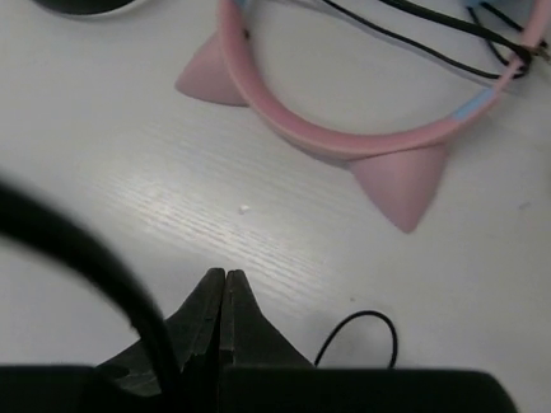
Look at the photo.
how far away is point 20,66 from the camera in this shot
34.6 cm
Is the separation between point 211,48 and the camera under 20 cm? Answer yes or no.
no
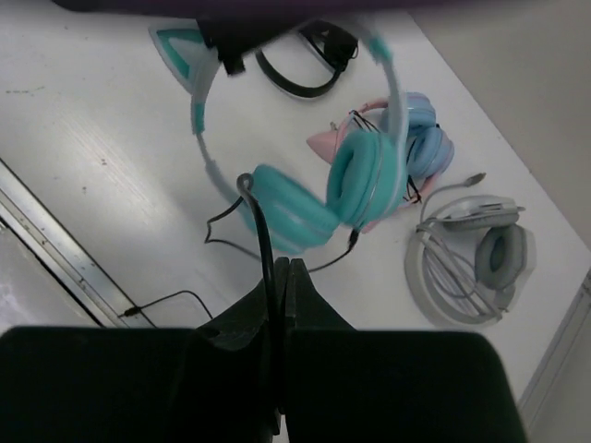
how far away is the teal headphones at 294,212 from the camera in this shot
28.2 cm
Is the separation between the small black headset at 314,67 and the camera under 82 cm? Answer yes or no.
yes
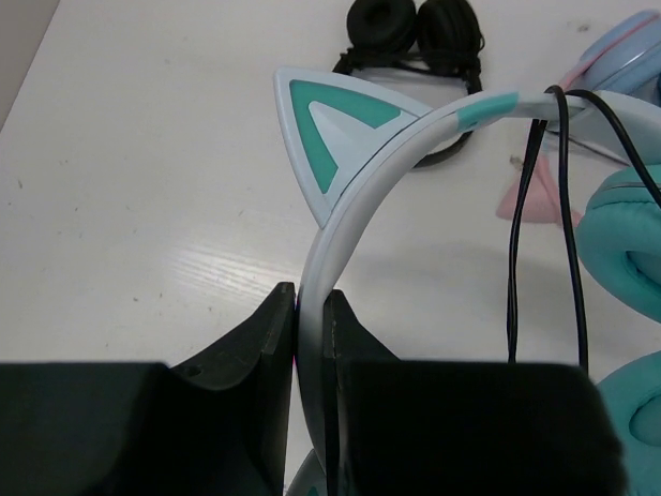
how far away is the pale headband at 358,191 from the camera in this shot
12.7 cm
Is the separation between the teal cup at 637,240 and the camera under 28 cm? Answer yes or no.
yes
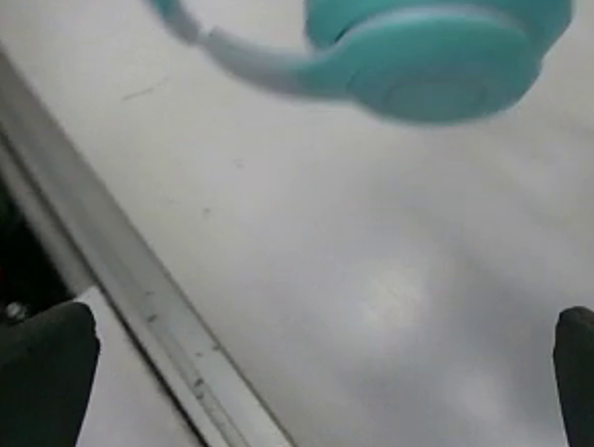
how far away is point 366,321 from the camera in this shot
46.0 cm
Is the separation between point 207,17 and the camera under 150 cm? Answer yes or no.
yes
